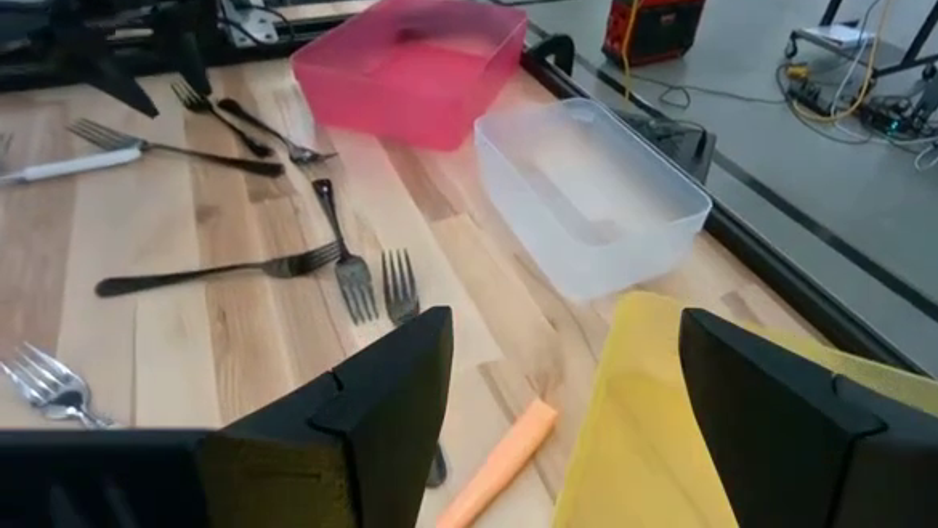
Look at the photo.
### Tell me how far the end effector's fingertips are from the white-handled fork at pixel (52, 385).
1) 0.890 meters
2) 1.385 meters
3) 0.572 meters
4) 0.368 meters
4

### Along the approach vector, what's the offset from the TCP to the dark fork at pixel (291, 265)?
1) 0.164 meters
2) 0.271 meters
3) 0.448 meters
4) 0.742 meters
2

### Sideways distance, fingertips to the dark fork at pixel (291, 265)?
1) right: 0.188 meters
2) left: 0.188 meters
2

